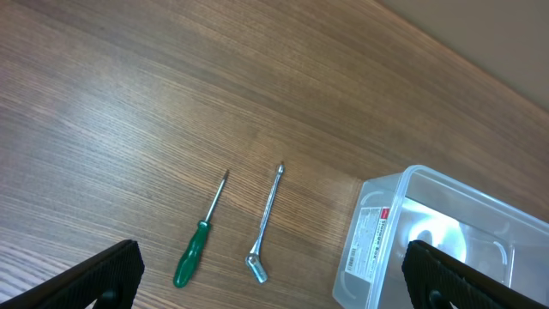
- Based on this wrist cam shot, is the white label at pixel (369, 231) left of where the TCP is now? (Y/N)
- N
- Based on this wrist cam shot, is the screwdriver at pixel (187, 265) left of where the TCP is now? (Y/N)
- Y
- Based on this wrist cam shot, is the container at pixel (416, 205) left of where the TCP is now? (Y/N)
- N
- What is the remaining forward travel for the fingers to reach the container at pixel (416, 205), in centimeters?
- 26.1 centimeters more.
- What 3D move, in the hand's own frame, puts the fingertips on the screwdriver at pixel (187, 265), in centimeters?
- Go 9.6 centimeters left, 17.1 centimeters down and 15.0 centimeters forward.
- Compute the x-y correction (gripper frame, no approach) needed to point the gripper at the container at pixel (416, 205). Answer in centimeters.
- To center the container at pixel (416, 205) on the tool axis, the gripper moves 20.6 centimeters right and 17.1 centimeters down.
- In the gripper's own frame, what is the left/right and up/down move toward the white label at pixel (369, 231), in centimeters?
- In the end effector's frame, pointing the fingers straight at the white label at pixel (369, 231) calls for a shift of 10.7 centimeters right and 14.4 centimeters down.
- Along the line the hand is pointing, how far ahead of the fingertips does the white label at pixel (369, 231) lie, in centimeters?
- Around 17.5 centimeters forward.
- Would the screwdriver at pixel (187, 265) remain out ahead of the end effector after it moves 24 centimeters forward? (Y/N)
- N
